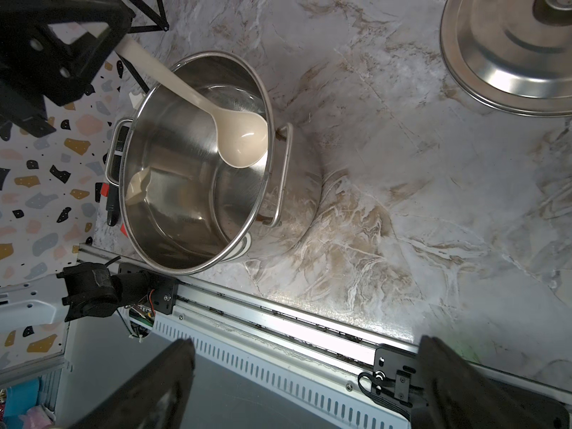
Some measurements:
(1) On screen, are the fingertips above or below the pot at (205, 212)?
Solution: The fingertips appear below the pot at (205, 212) in the image.
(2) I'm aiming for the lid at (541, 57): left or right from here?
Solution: Pretty sure it's right.
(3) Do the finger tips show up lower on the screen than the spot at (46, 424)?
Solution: No.
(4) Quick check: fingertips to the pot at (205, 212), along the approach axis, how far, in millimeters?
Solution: Around 344 millimeters to go.
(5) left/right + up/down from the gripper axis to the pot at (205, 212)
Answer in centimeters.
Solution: In the gripper's frame, pointing the fingers straight at the pot at (205, 212) calls for a shift of 20.0 centimeters to the left and 11.4 centimeters down.
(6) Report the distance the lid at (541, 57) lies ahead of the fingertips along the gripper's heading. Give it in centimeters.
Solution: 27.3 centimeters more.
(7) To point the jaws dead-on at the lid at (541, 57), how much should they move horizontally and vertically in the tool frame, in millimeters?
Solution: Move 275 millimeters to the right and 116 millimeters up.
